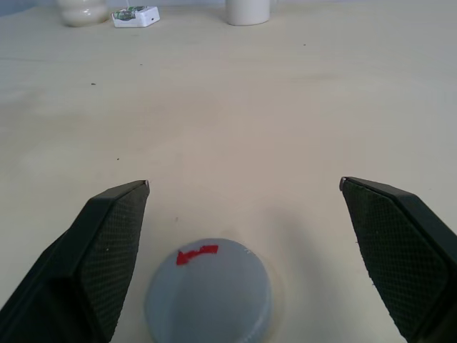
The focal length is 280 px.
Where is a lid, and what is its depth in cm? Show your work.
Location: (208, 289)
Edge pixels: (147, 290), (270, 290)
Span in pixels = 270 - 147 = 123 px
Real span ~ 4.9 cm
Depth = focal length * real span / span in pixels = 280 * 4.9 / 123 = 11.2 cm
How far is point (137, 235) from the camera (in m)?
0.089
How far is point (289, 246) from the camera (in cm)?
13.5
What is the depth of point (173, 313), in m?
0.104
